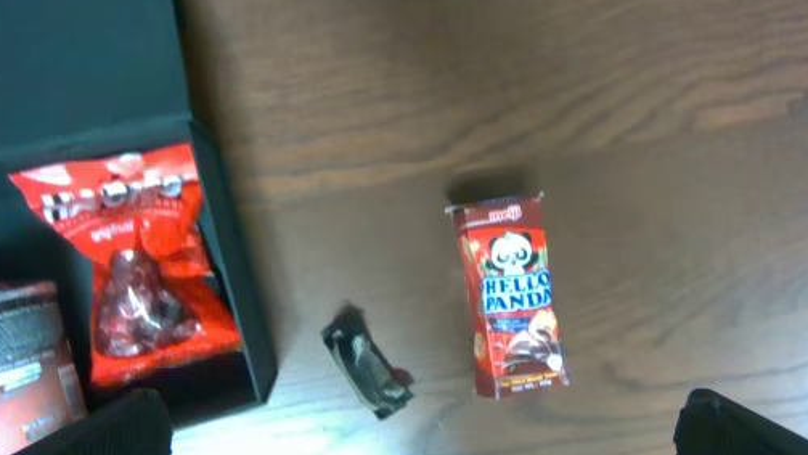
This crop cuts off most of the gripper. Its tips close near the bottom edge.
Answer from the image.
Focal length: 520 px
Q: What planar move lines the claw up with the lid at column 48, row 57, no forward motion? Roughly is fine.
A: 23cm to the left, then 4cm up
Q: What's the left-right separation from the fingertips to the Hello Panda box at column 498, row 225? Roughly is fine.
A: 5cm to the right
